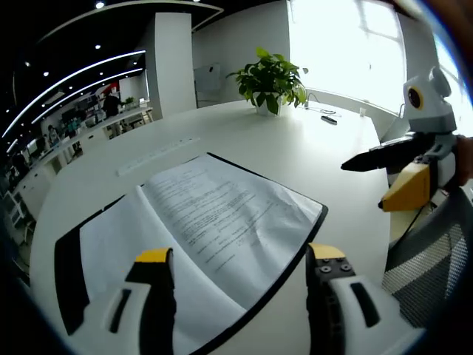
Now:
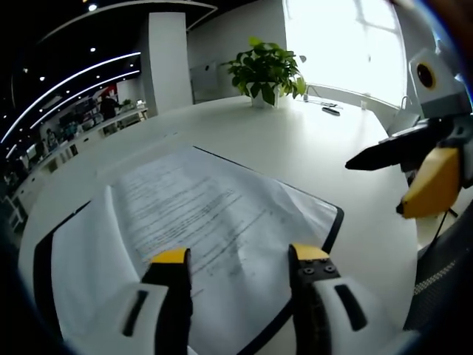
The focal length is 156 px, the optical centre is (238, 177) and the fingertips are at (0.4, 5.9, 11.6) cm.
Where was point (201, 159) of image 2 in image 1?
[219, 166]
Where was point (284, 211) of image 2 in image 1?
[286, 204]
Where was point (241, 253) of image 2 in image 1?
[258, 232]
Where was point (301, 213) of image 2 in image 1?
[298, 205]
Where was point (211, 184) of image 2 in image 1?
[231, 186]
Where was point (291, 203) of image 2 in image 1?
[291, 199]
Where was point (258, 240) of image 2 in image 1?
[268, 223]
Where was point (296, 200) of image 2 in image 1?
[294, 198]
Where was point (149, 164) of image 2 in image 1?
[175, 168]
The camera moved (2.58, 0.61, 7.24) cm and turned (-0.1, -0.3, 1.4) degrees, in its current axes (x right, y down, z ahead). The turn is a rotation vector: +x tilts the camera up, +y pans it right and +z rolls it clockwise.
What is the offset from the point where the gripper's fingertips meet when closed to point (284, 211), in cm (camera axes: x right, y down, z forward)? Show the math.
In image 1: (286, 204)
Lens distortion: small
With the camera's turn undone = (286, 204) rotated by (0.1, 0.3, -1.4) degrees = (288, 203)
Parallax in y = 203 - 211 = -8 px, too small to triangulate
Depth: about 14.6 cm
Right of the camera: about 4.5 cm
Down from the camera: about 3.4 cm
From the fingertips = (right, down, depth) - fingertips = (4.5, 3.4, 14.6) - (0.4, 5.9, 11.6) = (4.1, -2.5, 3.0) cm
Between the fingers? no
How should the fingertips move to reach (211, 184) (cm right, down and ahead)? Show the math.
In image 1: (231, 186)
Lens distortion: small
With the camera's turn undone = (231, 186) rotated by (0.1, 0.3, -1.4) degrees = (232, 186)
Parallax in x = 232 - 211 = 21 px
Pixels from centre = 232 - 238 = -6 px
Depth = (focal length * move right - pixels from centre * move ahead) / parallax = (156 * 2.58 - (-6) * 7.24) / 21 = (402.48 - (-43.44)) / 21 = 445.92 / 21 = 21.2 cm
Right of the camera = (x - centre x) * depth / focal length = (211 - 238) * 21.2 / 156 = -3.7 cm
Down from the camera = (y - centre y) * depth / focal length = (184 - 177) * 21.2 / 156 = 1.0 cm
From the fingertips = (right, down, depth) - fingertips = (-3.7, 1.0, 21.2) - (0.4, 5.9, 11.6) = (-4.1, -4.9, 9.6) cm
Between the fingers? no
